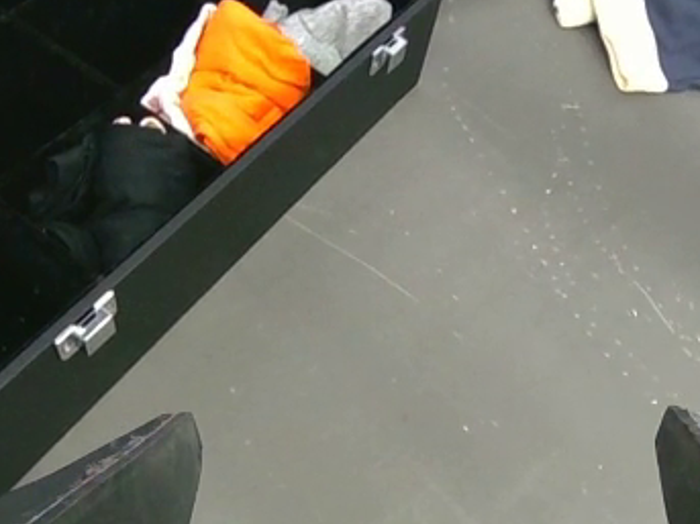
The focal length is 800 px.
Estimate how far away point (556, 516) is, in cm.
39.3
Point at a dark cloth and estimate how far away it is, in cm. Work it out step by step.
Location: (119, 184)
Endpoints: (55, 237), (173, 133)
Size in pixels = sqrt((173 - 55)^2 + (237 - 133)^2) = 157 px
Physical size ≈ 7.2 cm
Distance = focal length * physical size / size in pixels = 800 * 7.2 / 157 = 36.7 cm
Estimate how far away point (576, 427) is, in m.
0.420
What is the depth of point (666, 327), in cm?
46.7
